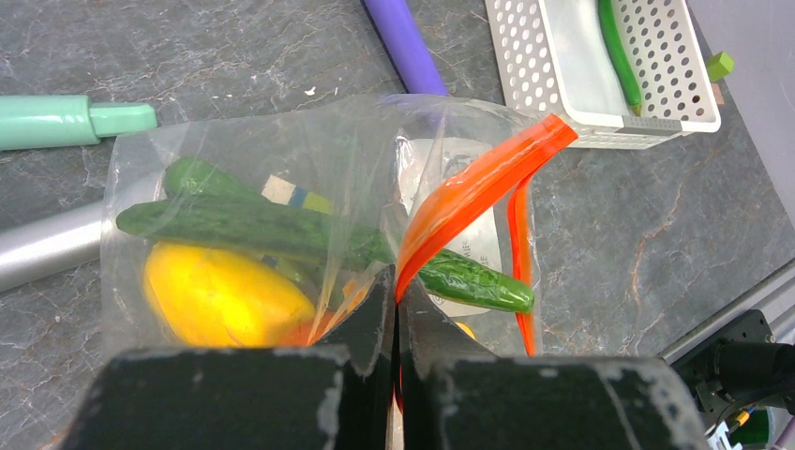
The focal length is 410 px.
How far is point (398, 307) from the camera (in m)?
0.106
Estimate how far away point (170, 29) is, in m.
0.313
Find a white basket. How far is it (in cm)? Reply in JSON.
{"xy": [559, 77], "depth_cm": 33.7}
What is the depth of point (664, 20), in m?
0.454
